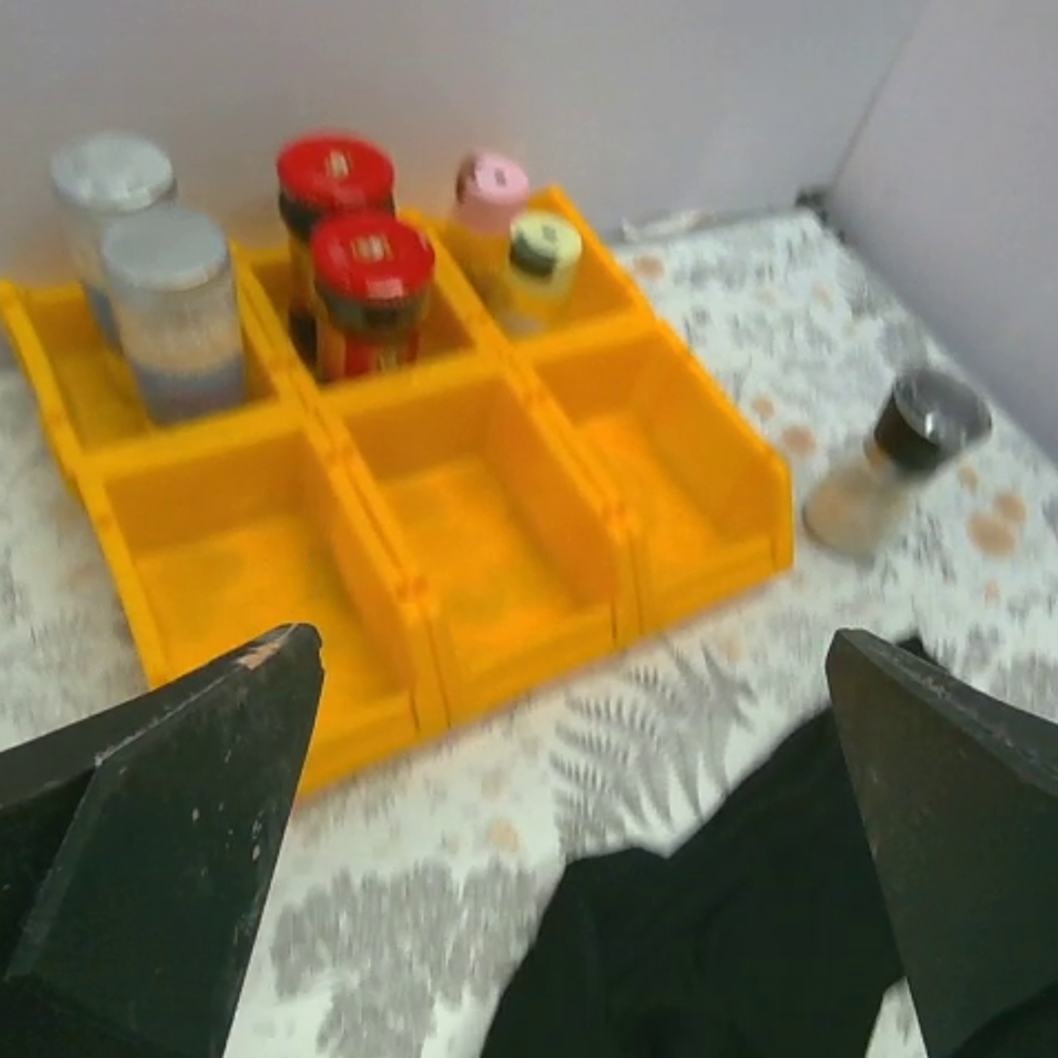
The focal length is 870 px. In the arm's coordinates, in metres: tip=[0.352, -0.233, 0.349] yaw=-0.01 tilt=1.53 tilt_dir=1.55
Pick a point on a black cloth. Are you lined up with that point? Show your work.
Black cloth: at (739, 948)
Going straight down, the gripper lands at: (399, 991)
Gap right in the picture: about 0.161 m
Gap up in the picture: about 0.025 m
Picture right, in the arm's axes = (cos(yaw), sin(yaw)) = (cos(-0.01), sin(-0.01)) = (1.000, -0.010)
Picture up, in the arm's axes = (-sin(yaw), cos(yaw)) = (0.010, 1.000)
Move = gap right * picture right + gap up * picture up = 0.161 * (1.000, -0.010) + 0.025 * (0.010, 1.000) = (0.161, 0.023) m
New position = tip + move = (0.352, -0.233) + (0.161, 0.023) = (0.513, -0.210) m
Distance to move = sqrt(0.161^2 + 0.023^2) = 0.163 m
Lined up (within 0.02 m)? 0.163 >= 0.02, so no
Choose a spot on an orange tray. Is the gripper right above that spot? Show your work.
Orange tray: at (482, 515)
Going straight down, the gripper lands at: (399, 991)
Gap right in the picture: about 0.014 m
Gap up in the picture: about 0.269 m
Picture right, in the arm's axes = (cos(yaw), sin(yaw)) = (cos(-0.01), sin(-0.01)) = (1.000, -0.010)
Picture up, in the arm's axes = (-sin(yaw), cos(yaw)) = (0.010, 1.000)
Move = gap right * picture right + gap up * picture up = 0.014 * (1.000, -0.010) + 0.269 * (0.010, 1.000) = (0.017, 0.269) m
New position = tip + move = (0.352, -0.233) + (0.017, 0.269) = (0.369, 0.036) m
Distance to move = sqrt(0.017^2 + 0.269^2) = 0.270 m
Lined up (within 0.02 m)? 0.270 >= 0.02, so no
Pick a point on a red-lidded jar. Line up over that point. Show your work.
Red-lidded jar: at (373, 265)
Going straight down, the gripper lands at: (399, 991)
Gap right in the picture: about -0.070 m
Gap up in the picture: about 0.313 m
Picture right, in the arm's axes = (cos(yaw), sin(yaw)) = (cos(-0.01), sin(-0.01)) = (1.000, -0.010)
Picture up, in the arm's axes = (-sin(yaw), cos(yaw)) = (0.010, 1.000)
Move = gap right * picture right + gap up * picture up = -0.070 * (1.000, -0.010) + 0.313 * (0.010, 1.000) = (-0.067, 0.314) m
New position = tip + move = (0.352, -0.233) + (-0.067, 0.314) = (0.285, 0.081) m
Distance to move = sqrt((-0.067)^2 + 0.314^2) = 0.321 m
Lined up before the move (within 0.02 m)? 0.321 >= 0.02, so no
